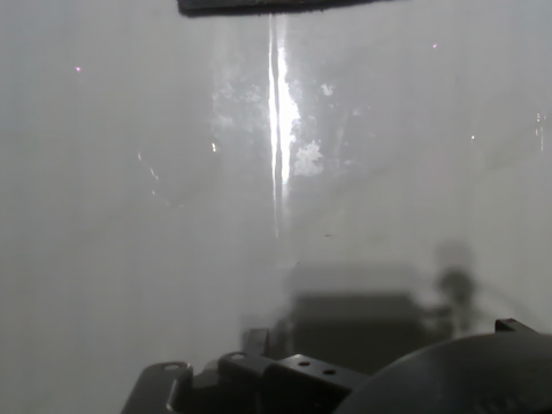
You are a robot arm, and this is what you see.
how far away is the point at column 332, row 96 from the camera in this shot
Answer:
around 42.7 cm
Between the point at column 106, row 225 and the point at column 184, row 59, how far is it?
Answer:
around 15.1 cm
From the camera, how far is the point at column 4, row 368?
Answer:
around 43.6 cm
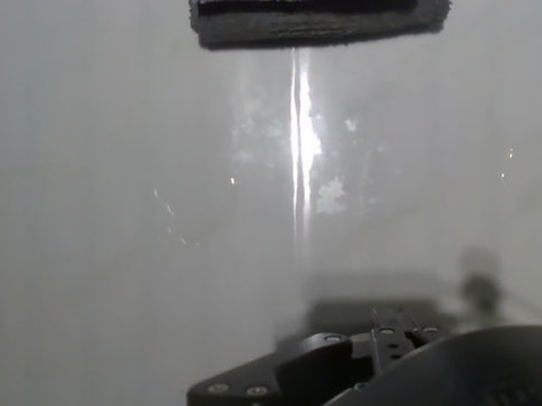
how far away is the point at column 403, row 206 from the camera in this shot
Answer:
around 39.8 cm
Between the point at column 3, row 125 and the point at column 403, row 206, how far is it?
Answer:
around 32.3 cm
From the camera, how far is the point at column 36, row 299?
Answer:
around 41.5 cm
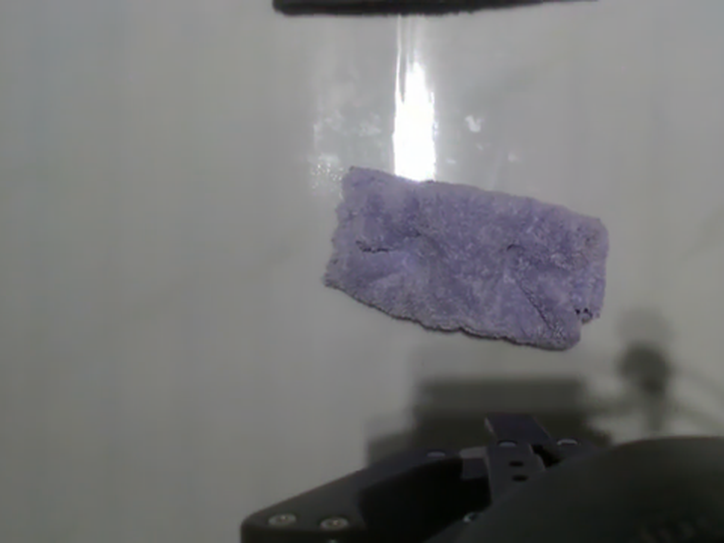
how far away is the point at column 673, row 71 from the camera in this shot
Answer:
around 38.6 cm
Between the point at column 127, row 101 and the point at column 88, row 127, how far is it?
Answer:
around 2.8 cm
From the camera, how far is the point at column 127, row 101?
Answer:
around 41.3 cm
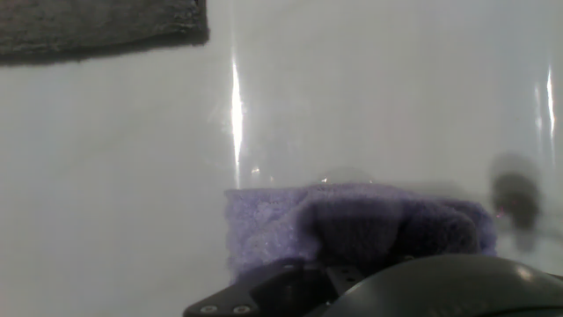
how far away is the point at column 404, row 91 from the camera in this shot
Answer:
around 23.2 cm
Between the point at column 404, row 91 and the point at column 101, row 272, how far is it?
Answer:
around 20.3 cm
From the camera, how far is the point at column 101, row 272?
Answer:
around 22.7 cm
